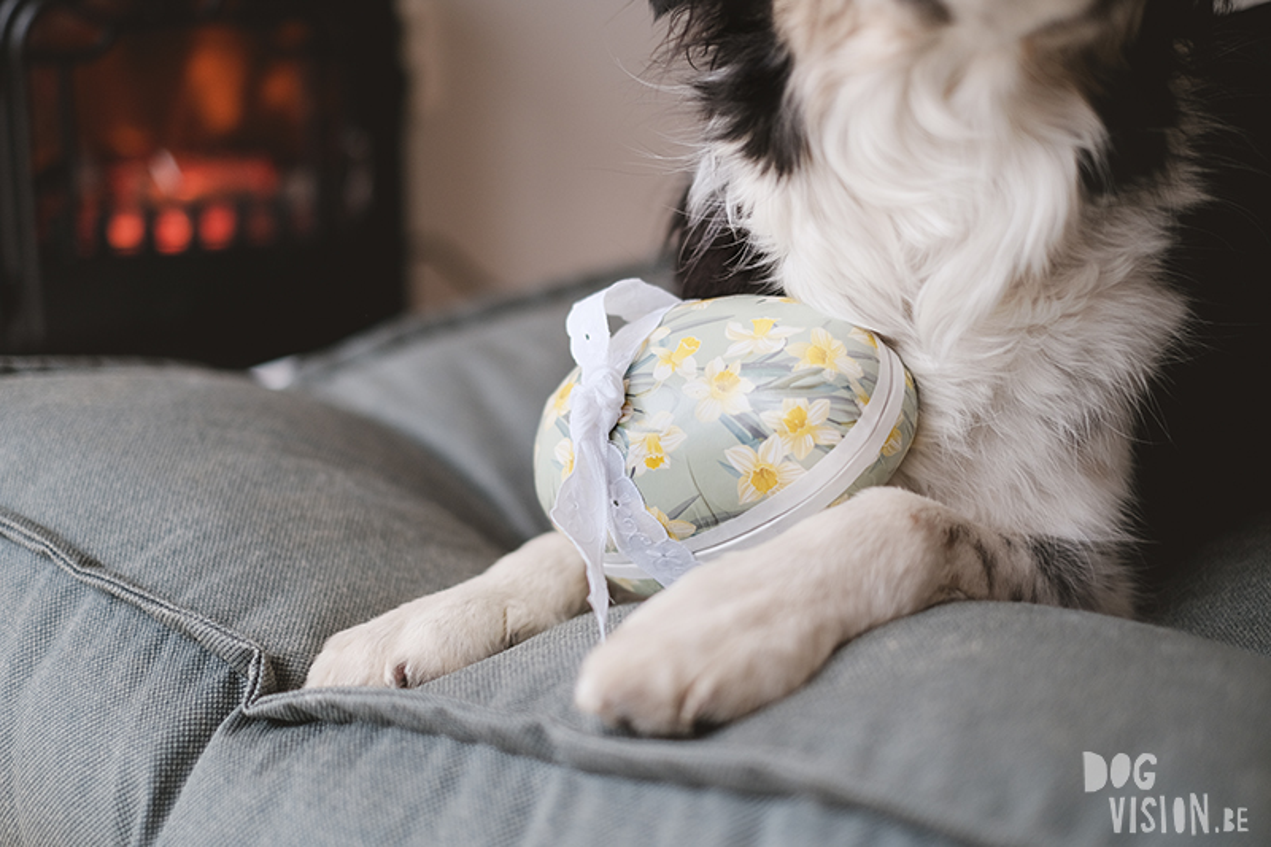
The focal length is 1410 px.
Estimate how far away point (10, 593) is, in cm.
55.0
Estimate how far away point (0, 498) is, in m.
0.59
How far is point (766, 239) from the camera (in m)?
0.55
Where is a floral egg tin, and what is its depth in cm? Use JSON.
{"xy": [744, 423], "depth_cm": 47.9}
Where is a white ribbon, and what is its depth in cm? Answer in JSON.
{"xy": [596, 455], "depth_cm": 49.9}
